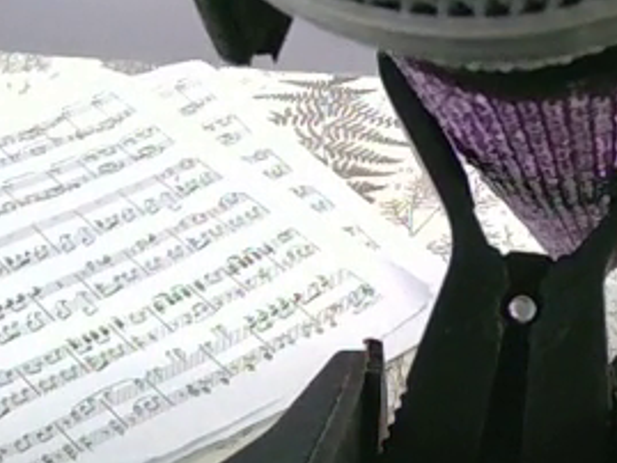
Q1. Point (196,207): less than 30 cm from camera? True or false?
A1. false

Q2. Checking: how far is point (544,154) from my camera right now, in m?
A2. approx. 0.099 m

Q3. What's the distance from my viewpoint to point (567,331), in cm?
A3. approx. 11.6 cm

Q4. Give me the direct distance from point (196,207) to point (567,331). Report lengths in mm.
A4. approx. 415 mm

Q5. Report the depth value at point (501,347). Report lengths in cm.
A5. approx. 11.9 cm

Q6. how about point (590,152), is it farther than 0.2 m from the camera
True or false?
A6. false

